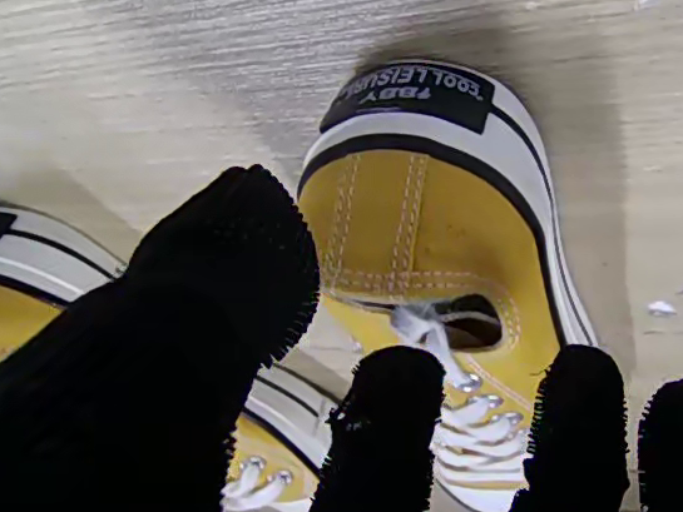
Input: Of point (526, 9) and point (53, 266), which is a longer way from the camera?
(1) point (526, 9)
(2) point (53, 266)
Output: (2)
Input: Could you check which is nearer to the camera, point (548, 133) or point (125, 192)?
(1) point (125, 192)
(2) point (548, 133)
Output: (2)
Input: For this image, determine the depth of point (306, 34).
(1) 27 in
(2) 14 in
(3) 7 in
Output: (3)
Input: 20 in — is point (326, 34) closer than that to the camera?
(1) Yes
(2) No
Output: (1)
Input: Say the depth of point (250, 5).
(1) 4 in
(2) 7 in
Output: (2)
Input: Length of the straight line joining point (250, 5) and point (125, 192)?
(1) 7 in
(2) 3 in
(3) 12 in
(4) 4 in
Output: (4)
